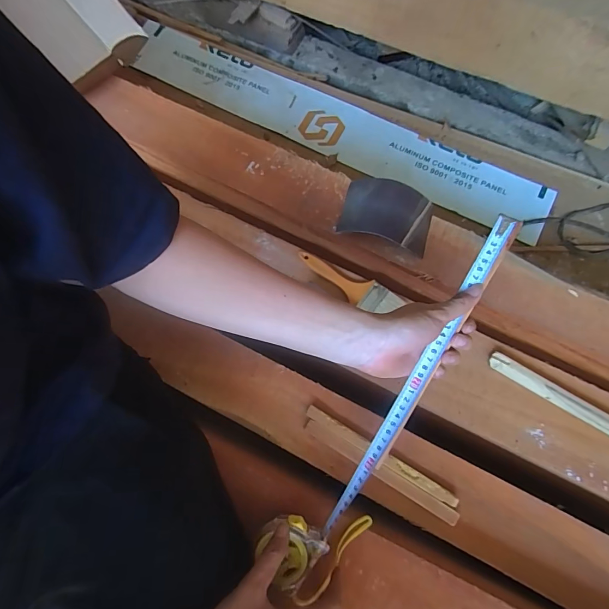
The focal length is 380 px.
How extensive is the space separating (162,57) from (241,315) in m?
1.07

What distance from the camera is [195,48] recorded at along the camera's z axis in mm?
1073

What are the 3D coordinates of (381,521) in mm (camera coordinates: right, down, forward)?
(100, 282, 493)

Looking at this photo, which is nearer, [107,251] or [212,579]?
[107,251]

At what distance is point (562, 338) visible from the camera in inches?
22.75

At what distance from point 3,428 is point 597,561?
26.60 inches

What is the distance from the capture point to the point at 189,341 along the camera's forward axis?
545 mm

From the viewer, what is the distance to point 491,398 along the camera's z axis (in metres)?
0.57

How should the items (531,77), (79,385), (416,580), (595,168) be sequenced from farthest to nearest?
(595,168)
(531,77)
(416,580)
(79,385)

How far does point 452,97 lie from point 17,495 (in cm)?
125.1

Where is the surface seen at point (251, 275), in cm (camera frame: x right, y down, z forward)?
(-4.8, -2.6, 34.1)

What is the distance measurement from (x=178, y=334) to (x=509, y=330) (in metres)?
0.52

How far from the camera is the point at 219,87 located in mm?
1052

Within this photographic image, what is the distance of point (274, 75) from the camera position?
3.435 feet

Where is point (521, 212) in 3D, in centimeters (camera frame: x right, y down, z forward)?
(54.8, -23.4, 95.7)

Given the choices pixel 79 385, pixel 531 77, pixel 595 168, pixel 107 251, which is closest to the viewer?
pixel 107 251

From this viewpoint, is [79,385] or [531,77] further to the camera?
[531,77]

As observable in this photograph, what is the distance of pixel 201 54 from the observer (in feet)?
3.51

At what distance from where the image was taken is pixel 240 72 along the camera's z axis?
1.04 meters

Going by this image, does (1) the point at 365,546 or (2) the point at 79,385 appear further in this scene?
(1) the point at 365,546

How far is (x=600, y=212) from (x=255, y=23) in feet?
3.51

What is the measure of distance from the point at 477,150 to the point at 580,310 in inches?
23.24

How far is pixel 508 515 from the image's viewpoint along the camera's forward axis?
1.638ft
